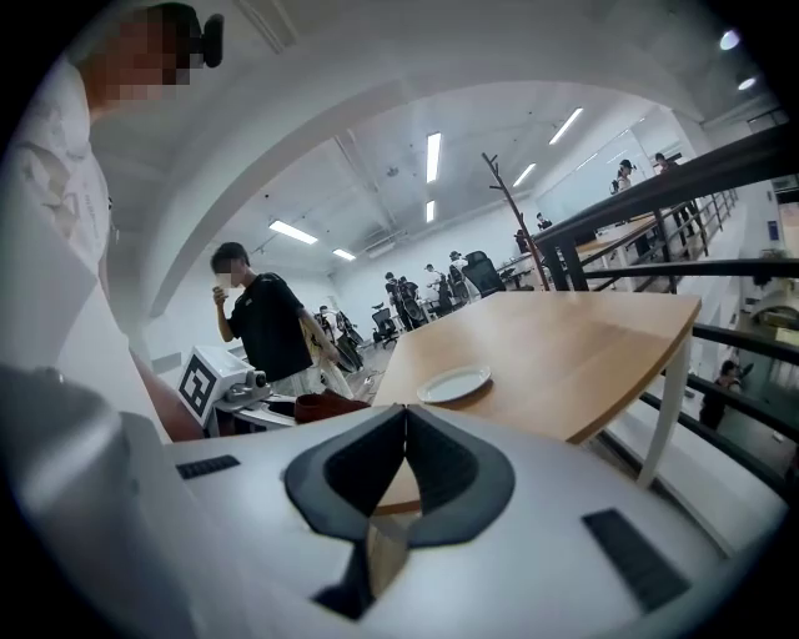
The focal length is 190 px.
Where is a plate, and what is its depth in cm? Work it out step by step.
Pixel: (455, 383)
Opposite edges: (418, 400), (490, 371)
Size in the image = sqrt((490 - 418)^2 + (400 - 371)^2) = 78 px
Real size: about 16.2 cm
Depth = focal length * real size / size in the image = 190 * 16.2 / 78 = 39.5 cm
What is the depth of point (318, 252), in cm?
446.2
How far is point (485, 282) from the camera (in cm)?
207.2
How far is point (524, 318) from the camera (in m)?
0.56
